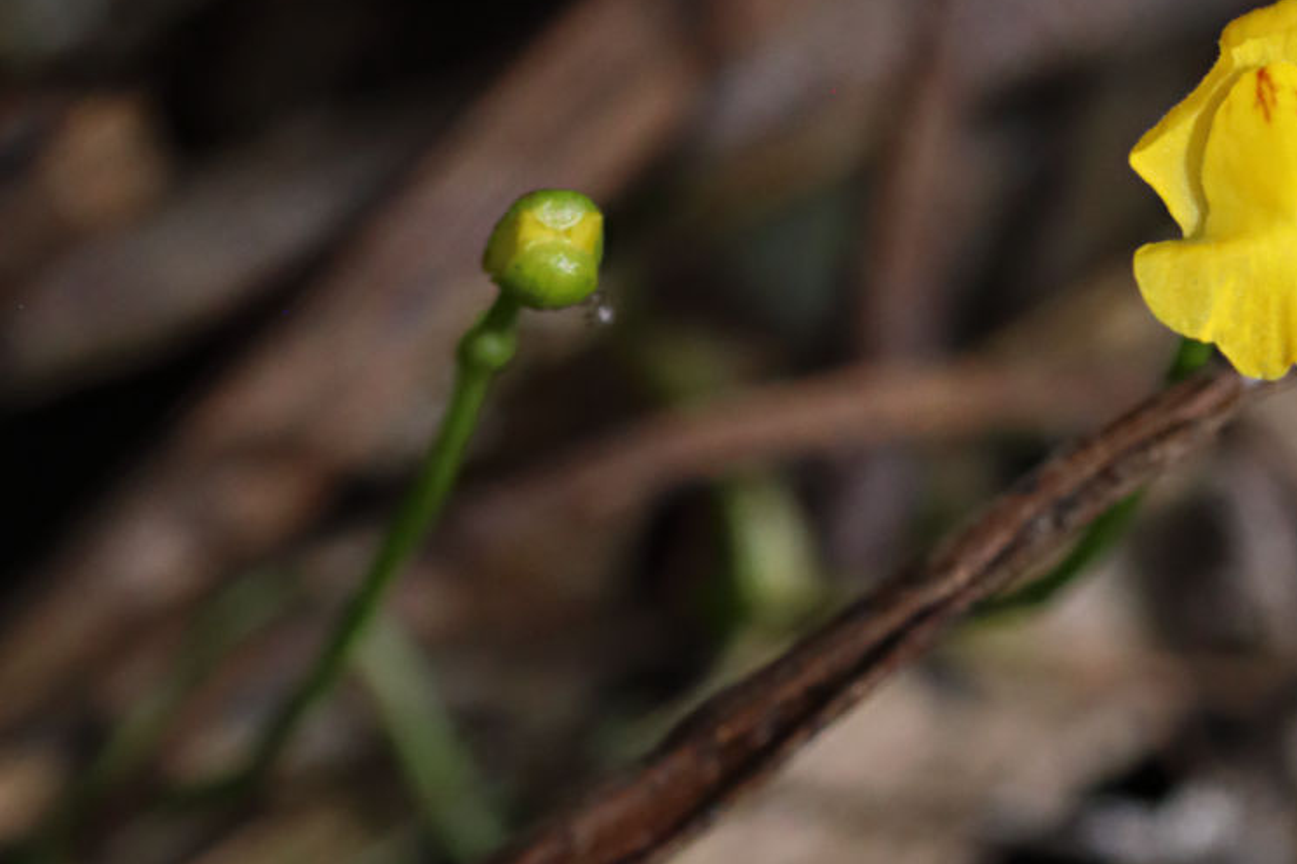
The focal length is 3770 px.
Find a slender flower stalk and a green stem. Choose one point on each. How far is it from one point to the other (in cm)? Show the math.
Slender flower stalk: pixel (483, 351), depth ~ 11.8 cm
Green stem: pixel (401, 530), depth ~ 12.5 cm
Offset across the image ~ 0.6 cm
Depth offset = 12.5 - 11.8 = 0.7 cm
Distance = sqrt(offset across the image**2 + depth offset**2) = sqrt(0.6**2 + 0.7**2) = 0.9 cm
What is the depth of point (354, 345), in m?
0.164
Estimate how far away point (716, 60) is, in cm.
17.1
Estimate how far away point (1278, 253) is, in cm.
11.6
